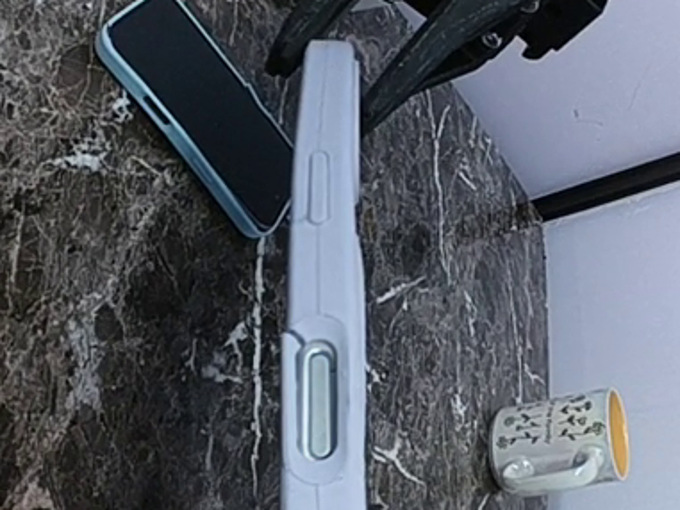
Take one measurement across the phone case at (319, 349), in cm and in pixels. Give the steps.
True size ≈ 1.3 cm
Edge pixels: (283, 350), (365, 348)
Apparent size = √((365 - 283)² + (350 - 348)²) = 82 px
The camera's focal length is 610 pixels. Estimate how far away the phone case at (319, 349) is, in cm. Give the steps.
Distance = focal length × true size / apparent size = 610 × 1.3 / 82 = 9.7 cm
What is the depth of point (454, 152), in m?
0.66
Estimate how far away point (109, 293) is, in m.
0.27
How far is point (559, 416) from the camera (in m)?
0.50
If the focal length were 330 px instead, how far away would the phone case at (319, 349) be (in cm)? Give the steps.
Distance = focal length × true size / apparent size = 330 × 1.3 / 82 = 5.2 cm
